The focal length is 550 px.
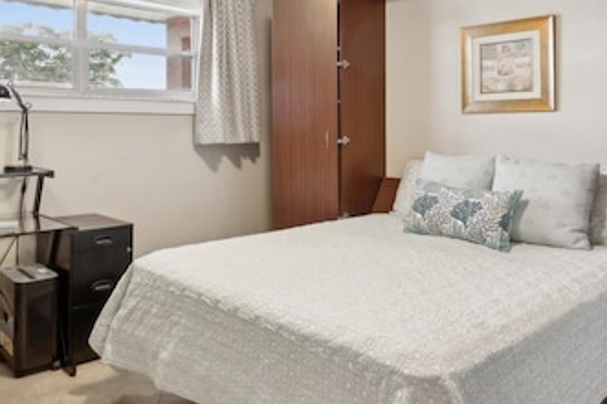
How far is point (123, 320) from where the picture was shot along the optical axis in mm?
2264

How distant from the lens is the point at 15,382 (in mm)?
2532

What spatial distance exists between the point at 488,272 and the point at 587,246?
0.72 m

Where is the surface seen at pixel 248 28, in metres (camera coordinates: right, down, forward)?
(-0.39, -1.23, 3.77)

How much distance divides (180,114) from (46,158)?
0.95 meters

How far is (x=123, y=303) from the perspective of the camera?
2.30 meters

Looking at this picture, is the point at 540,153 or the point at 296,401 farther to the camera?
the point at 540,153

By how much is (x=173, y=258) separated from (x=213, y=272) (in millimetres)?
270

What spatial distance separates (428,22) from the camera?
12.3ft

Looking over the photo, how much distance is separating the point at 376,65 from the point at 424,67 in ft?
1.07

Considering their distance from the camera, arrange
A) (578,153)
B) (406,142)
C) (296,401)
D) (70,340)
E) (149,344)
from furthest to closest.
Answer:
(406,142), (578,153), (70,340), (149,344), (296,401)

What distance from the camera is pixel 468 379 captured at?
1478mm

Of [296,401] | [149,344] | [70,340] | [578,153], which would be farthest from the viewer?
[578,153]

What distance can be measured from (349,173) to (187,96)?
1.22 meters

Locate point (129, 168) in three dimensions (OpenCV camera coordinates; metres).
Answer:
(-1.10, -0.22, 3.35)

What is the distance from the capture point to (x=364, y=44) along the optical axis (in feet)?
12.5

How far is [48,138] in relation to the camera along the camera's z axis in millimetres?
2956

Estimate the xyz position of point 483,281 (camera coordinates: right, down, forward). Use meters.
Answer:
(0.64, 0.28, 2.15)

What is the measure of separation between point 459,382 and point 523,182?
173 cm

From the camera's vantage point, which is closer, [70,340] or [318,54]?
[70,340]

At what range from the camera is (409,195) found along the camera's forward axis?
3.46m

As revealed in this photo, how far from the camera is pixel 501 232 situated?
8.90ft

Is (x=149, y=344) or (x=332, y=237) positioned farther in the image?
(x=332, y=237)
